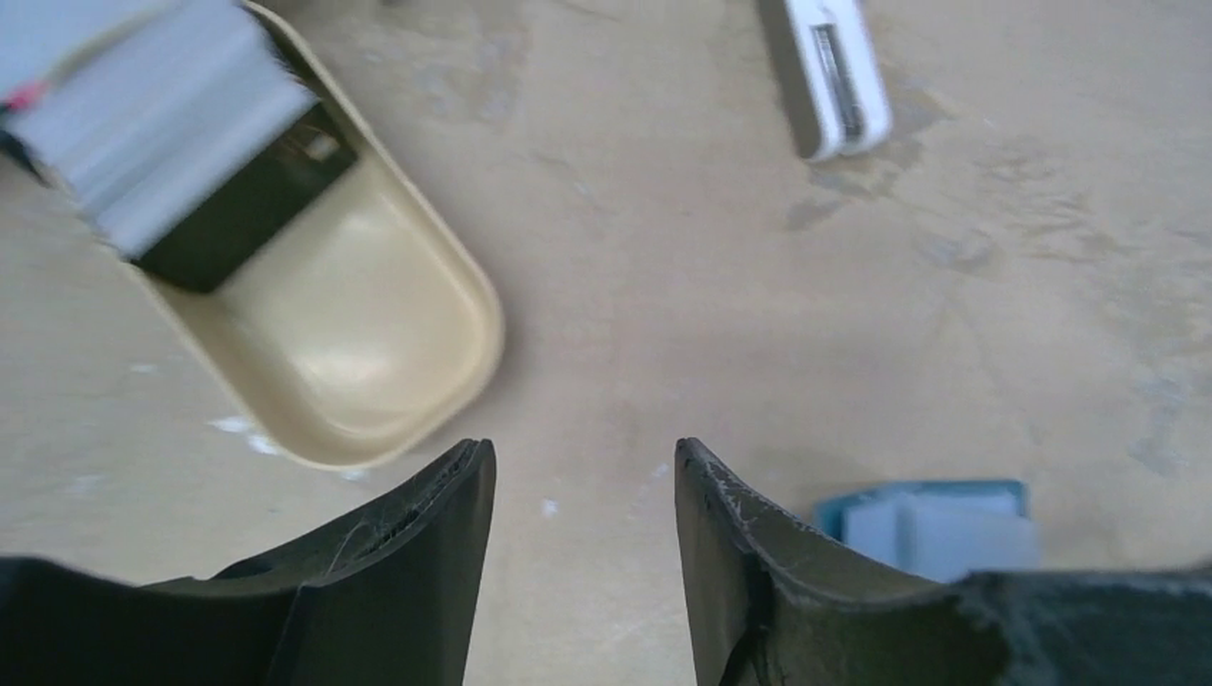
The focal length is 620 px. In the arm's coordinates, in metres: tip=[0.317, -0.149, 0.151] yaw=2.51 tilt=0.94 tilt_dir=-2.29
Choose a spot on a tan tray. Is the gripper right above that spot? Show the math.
Tan tray: pixel (346, 336)
Where the gripper would land: (560, 433)
Offset right in the image ≈ -0.095 m
Offset up in the image ≈ 0.042 m
Image right, in the arm's axes = (cos(yaw), sin(yaw)) = (cos(2.51), sin(2.51)) = (-0.807, 0.590)
Image up, in the arm's axes = (-sin(yaw), cos(yaw)) = (-0.590, -0.807)
Move = offset right × image right + offset up × image up = -0.095 × (-0.807, 0.590) + 0.042 × (-0.590, -0.807) = (0.052, -0.090) m
Goal = tip + move = (0.317, -0.149) + (0.052, -0.090) = (0.369, -0.239) m
Distance to move = √(0.052² + (-0.090)²) = 0.104 m
Lined up (within 0.02 m)? 0.104 ≥ 0.02, so no
